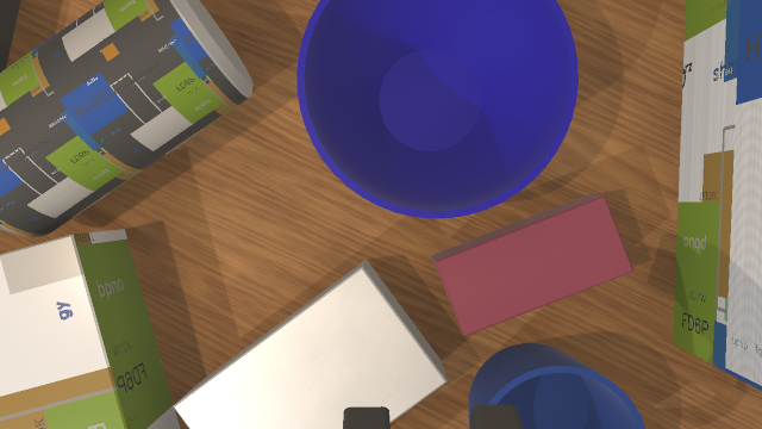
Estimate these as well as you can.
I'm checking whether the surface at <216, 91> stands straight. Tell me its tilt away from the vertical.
~29°
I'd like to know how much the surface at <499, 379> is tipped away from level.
~87°
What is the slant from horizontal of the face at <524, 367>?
~88°
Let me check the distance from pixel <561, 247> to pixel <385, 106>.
~0.10 m
